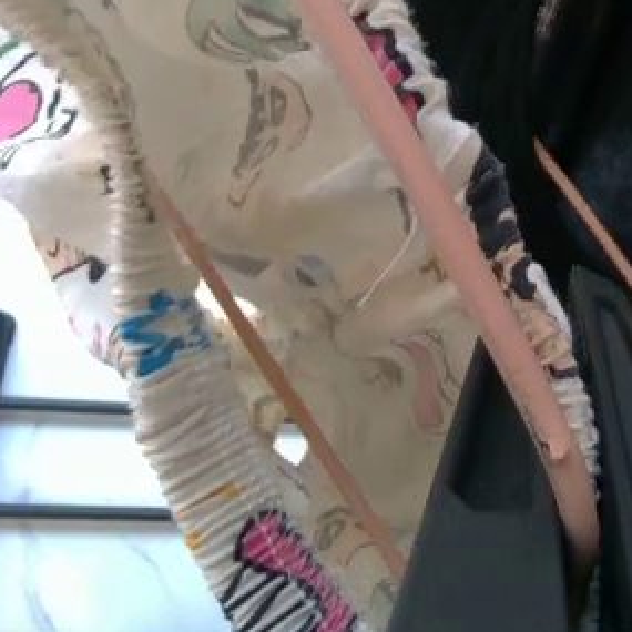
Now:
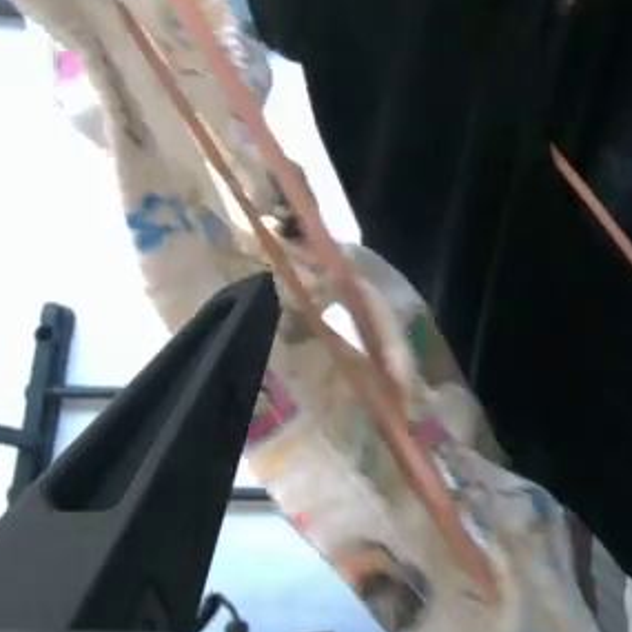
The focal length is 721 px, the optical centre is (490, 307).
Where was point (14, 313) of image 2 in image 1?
out of view
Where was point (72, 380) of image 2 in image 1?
[8, 390]
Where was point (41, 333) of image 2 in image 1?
out of view
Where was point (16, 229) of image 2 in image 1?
out of view
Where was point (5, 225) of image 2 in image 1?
out of view
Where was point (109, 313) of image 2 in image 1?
[53, 321]
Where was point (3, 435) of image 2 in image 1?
out of view
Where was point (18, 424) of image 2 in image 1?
out of view
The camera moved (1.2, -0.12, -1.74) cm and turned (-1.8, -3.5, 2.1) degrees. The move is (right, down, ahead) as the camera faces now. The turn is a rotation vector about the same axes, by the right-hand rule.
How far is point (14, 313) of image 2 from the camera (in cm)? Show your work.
Match in image 1: out of view, so can't triangulate
Depth by eye ≈ 97.8 cm
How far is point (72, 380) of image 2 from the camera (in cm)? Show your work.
Match in image 1: (8, 390)
Lens distortion: small
With the camera's turn undone = (8, 390) rotated by (1.8, 3.5, -2.1) degrees = (74, 381)
Shift in x = 74 − 72 = 2 px, too small to triangulate
Depth by eye ≈ 98.6 cm
